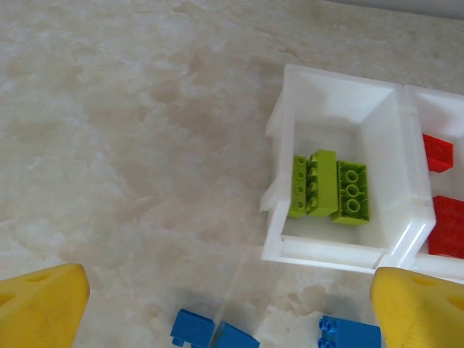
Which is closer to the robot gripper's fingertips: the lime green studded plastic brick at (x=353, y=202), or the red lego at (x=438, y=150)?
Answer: The lime green studded plastic brick
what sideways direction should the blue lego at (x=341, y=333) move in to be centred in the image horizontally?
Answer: Left
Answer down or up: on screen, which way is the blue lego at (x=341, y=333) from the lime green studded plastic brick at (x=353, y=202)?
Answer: Down
